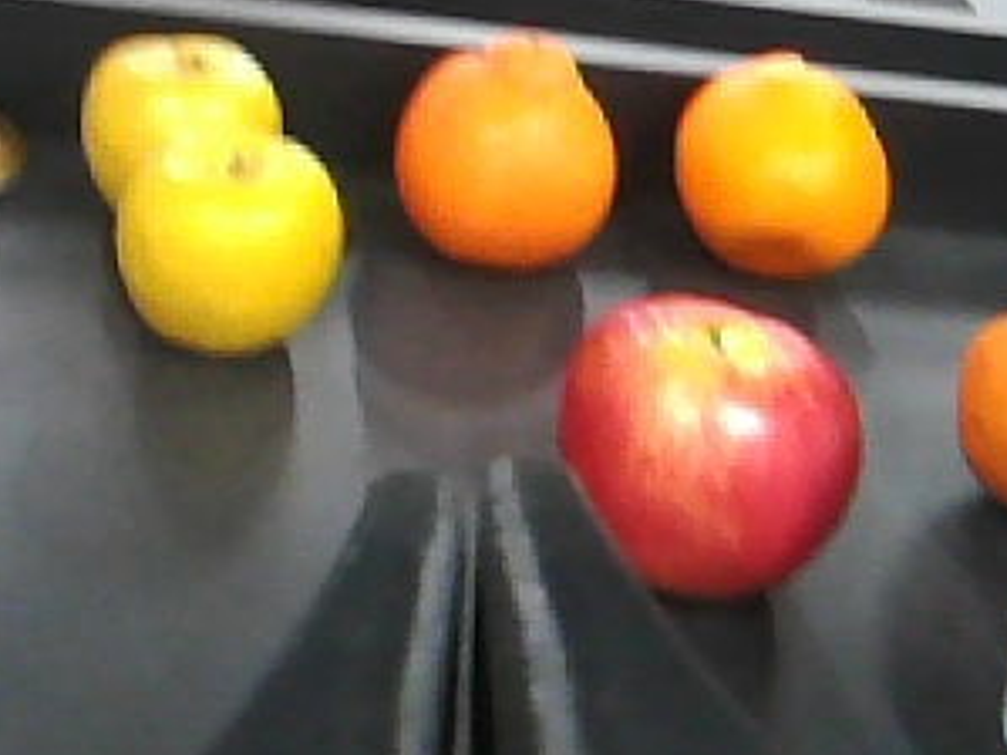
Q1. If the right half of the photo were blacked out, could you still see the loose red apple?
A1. no

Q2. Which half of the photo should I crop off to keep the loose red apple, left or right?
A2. left

